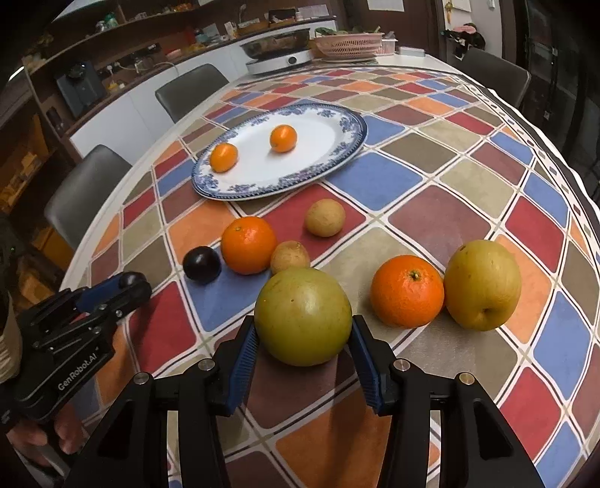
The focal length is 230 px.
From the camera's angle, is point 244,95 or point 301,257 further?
point 244,95

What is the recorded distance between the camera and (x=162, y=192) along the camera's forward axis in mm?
274

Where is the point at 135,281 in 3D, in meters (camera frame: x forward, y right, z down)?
(0.152, -0.138, 0.018)

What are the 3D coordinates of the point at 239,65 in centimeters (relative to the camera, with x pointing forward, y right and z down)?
(135.0, -52.7, -158.5)

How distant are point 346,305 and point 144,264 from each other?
20.8 centimetres

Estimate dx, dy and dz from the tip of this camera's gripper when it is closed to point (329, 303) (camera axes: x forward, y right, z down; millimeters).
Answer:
(-31, 10, -17)

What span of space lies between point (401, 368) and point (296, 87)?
55.0cm

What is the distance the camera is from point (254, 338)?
110 millimetres

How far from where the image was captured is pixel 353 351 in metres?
0.105

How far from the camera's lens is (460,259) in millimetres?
98

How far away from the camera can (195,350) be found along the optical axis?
0.455 feet

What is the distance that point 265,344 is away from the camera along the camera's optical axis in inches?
4.14

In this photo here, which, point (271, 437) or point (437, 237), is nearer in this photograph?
point (271, 437)

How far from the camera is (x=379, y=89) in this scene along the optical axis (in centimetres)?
33.0

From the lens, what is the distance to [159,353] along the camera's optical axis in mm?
142

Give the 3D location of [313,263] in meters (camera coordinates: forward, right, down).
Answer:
(0.157, 0.007, 0.003)

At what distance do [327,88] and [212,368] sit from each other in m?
0.489

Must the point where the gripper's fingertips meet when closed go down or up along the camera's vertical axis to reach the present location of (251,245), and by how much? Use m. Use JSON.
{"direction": "up", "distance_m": 0.045}

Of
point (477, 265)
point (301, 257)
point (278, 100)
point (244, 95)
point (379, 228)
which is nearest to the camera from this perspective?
point (477, 265)

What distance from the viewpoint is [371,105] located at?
0.939 feet

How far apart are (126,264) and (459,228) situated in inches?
12.90

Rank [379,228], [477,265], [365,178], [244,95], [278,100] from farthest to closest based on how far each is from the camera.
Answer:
[244,95], [278,100], [365,178], [379,228], [477,265]

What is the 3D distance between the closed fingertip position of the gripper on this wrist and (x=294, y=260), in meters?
0.037

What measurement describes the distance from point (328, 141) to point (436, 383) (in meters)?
0.246

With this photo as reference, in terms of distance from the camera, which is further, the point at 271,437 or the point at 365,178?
the point at 365,178

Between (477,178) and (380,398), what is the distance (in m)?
0.218

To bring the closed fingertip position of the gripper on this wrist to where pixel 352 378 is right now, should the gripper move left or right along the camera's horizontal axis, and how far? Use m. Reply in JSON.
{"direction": "right", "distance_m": 0.025}
